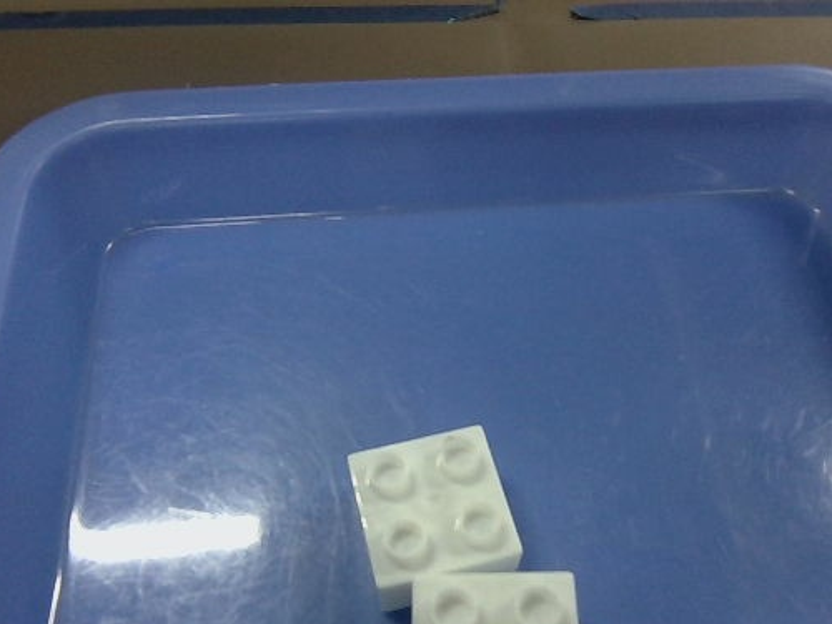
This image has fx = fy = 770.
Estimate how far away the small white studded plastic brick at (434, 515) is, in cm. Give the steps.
Real span ≈ 3.1 cm
Opposite edges: (365, 533), (505, 498)
Apparent span = √((505 − 365)² + (533 − 498)²) = 144 px
Distance from the camera = focal length × real span ÷ apparent span = 770 × 3.1 ÷ 144 = 16.6 cm
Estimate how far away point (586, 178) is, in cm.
24.0
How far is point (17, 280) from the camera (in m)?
0.191
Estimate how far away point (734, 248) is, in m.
0.236
